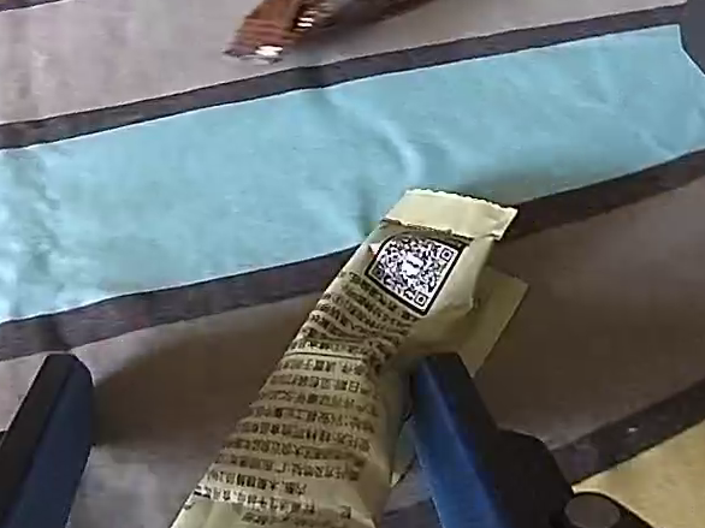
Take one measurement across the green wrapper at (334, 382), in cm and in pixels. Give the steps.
Physical size ≈ 2.3 cm
Edge pixels: (285, 350), (405, 429)
Apparent size = √((405 − 285)² + (429 − 350)²) = 144 px
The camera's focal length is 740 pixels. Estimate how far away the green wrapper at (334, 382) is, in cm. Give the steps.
Distance from the camera = focal length × physical size / apparent size = 740 × 2.3 / 144 = 11.8 cm
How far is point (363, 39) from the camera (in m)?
0.18
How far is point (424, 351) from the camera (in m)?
0.12
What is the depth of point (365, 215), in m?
0.15
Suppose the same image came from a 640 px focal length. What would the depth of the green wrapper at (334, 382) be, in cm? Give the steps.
Distance from the camera = focal length × physical size / apparent size = 640 × 2.3 / 144 = 10.2 cm
